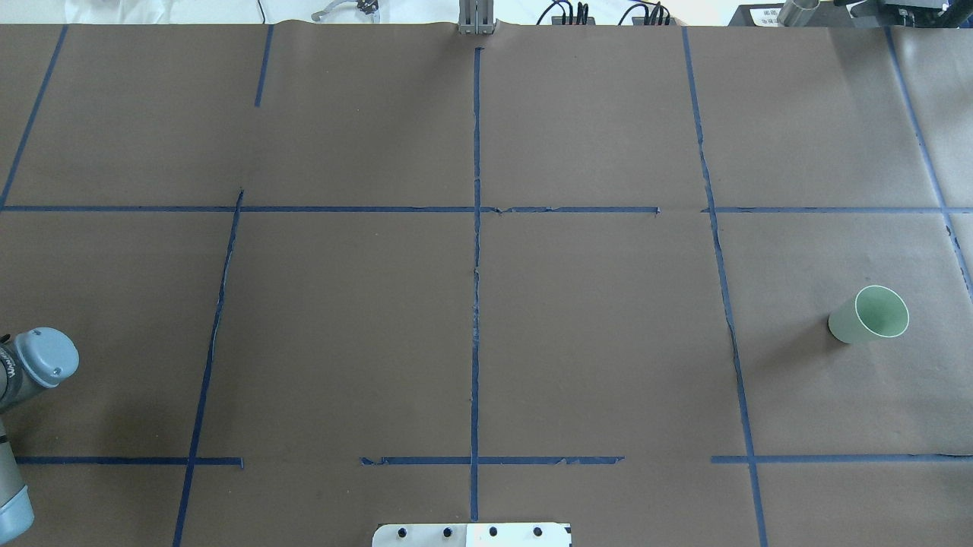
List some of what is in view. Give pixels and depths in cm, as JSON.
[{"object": "aluminium frame post", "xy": [475, 17], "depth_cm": 99.1}, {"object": "silver metal cup", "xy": [793, 13], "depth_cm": 107.4}, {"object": "white pedestal column", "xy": [431, 534], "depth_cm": 70.8}, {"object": "green cup", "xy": [878, 311], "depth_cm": 79.7}]
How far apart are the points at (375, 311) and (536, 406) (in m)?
0.287
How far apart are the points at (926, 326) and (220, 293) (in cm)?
110.8
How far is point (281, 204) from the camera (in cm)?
89.8
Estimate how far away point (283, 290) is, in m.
0.846
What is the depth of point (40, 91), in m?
0.974
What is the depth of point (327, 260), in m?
0.862
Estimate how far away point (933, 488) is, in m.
0.755
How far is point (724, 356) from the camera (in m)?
0.816
